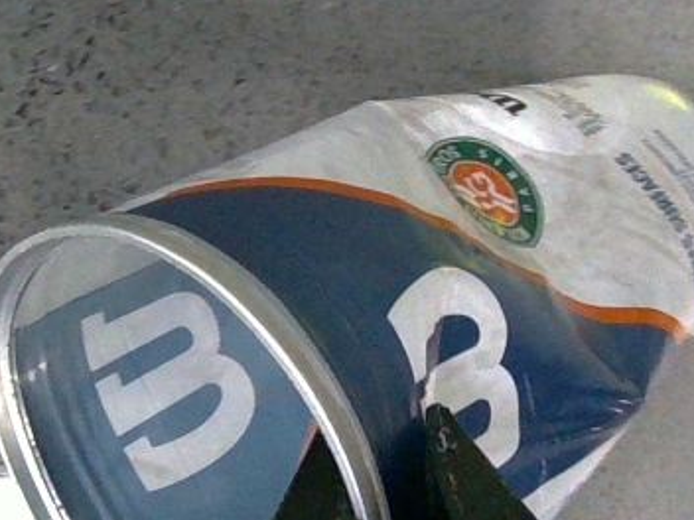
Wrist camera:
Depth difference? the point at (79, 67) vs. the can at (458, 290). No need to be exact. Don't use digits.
Thirty-eight millimetres
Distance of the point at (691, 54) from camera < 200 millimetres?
Nope
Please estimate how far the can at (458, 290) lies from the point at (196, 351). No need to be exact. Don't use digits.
Forty-six millimetres
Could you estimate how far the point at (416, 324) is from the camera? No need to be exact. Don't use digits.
One hundred four millimetres
